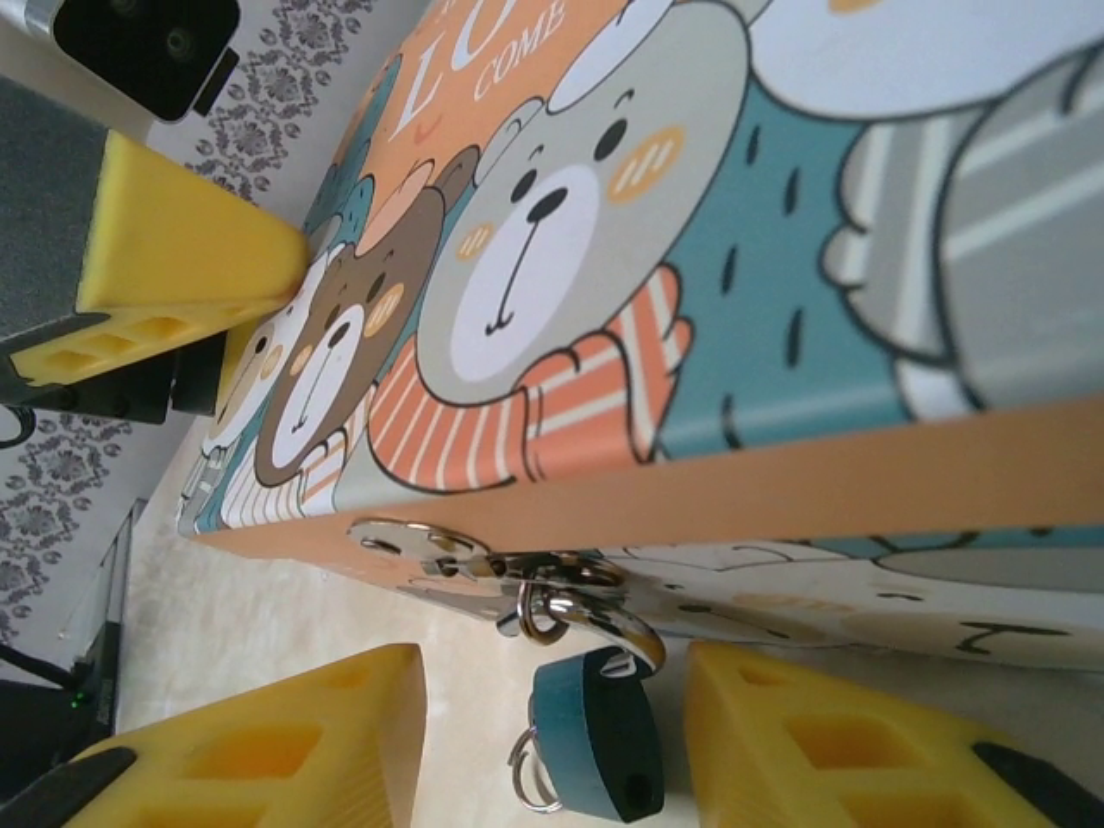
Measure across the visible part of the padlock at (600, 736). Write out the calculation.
True size: about 1.9 cm
Endpoints: (535, 747), (656, 728)
Size in the image = sqrt((656 - 535)^2 + (747 - 728)^2) = 122 px
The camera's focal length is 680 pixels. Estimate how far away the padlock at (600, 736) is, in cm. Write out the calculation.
Distance = focal length * true size / size in the image = 680 * 1.9 / 122 = 10.6 cm
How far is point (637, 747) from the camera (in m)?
0.10
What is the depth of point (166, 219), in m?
0.13
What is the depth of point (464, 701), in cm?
15.9
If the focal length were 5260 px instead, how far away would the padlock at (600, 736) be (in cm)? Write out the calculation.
Distance = focal length * true size / size in the image = 5260 * 1.9 / 122 = 81.9 cm
